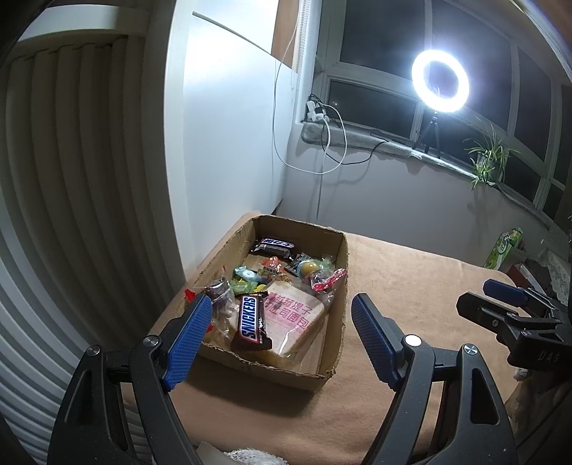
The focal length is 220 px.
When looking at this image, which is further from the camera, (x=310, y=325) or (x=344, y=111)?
(x=344, y=111)

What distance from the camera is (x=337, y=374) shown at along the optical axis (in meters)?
0.211

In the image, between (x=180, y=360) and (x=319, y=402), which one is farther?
(x=319, y=402)

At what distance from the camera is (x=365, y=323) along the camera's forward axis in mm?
89

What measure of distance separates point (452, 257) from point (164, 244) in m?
1.121

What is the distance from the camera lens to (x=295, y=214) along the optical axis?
3.080 ft

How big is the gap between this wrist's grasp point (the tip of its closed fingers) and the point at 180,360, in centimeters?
7.4

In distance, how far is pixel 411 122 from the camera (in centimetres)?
119.2

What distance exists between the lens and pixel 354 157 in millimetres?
754

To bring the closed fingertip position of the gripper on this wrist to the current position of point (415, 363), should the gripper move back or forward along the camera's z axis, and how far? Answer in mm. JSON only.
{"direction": "back", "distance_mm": 76}

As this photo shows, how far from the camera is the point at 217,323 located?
0.225 meters

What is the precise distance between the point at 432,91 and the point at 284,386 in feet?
3.333

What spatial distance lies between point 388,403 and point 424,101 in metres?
0.978

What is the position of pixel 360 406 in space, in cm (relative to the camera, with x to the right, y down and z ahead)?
(8.6, 18.5, 17.6)

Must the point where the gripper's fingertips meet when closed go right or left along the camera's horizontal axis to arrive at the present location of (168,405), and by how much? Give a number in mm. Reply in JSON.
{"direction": "left", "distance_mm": 32}

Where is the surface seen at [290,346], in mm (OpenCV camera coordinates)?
(10, 108, 200)

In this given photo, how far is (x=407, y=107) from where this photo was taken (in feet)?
3.763

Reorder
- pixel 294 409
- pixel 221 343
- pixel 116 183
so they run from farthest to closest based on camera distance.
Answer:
pixel 116 183 → pixel 221 343 → pixel 294 409

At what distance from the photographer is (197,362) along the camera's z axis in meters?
0.202

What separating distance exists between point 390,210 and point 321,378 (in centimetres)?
80.6

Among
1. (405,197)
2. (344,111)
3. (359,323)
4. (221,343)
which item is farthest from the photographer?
(344,111)

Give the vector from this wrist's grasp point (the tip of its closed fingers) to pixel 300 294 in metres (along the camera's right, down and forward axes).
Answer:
(0.024, 0.035, 0.127)

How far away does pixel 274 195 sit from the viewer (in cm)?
77.7

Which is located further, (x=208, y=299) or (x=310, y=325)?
(x=310, y=325)

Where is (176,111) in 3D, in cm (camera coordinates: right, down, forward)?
(-11.7, -14.0, 19.6)

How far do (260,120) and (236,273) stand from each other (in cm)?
35.7

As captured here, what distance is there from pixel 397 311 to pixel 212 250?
0.335 m
